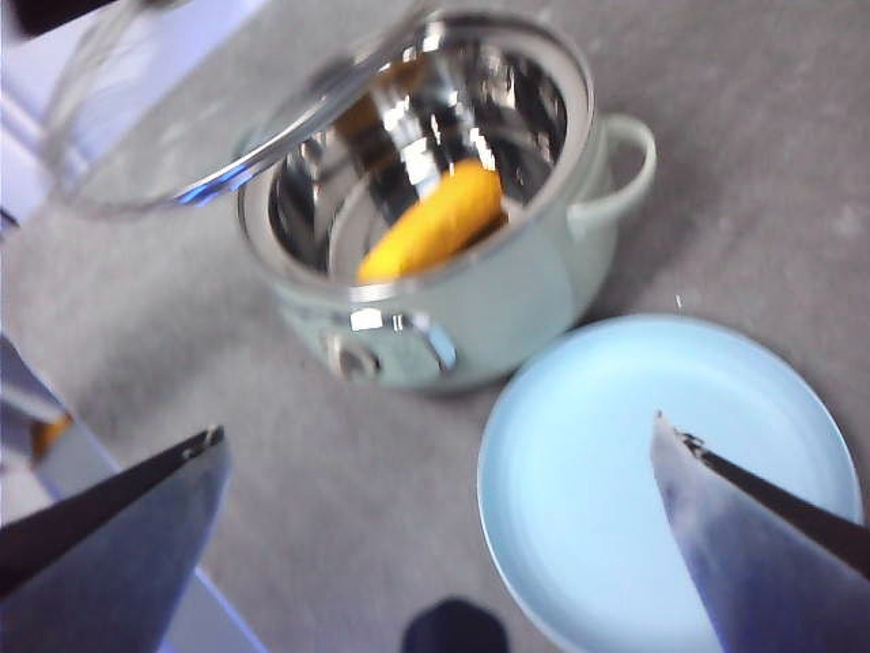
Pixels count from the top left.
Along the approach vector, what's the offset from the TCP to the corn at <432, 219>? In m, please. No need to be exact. 0.30 meters more.
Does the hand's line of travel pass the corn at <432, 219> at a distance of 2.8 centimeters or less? Yes
